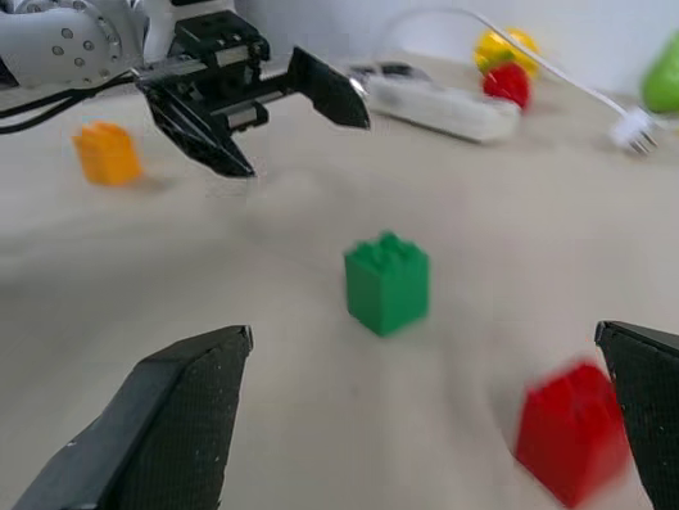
Tell me how wide the orange cube is. [centimeters] Leave out the unit.
4.5

Quick one: depth of the orange cube? [centimeters] Leave out the unit.
40.6

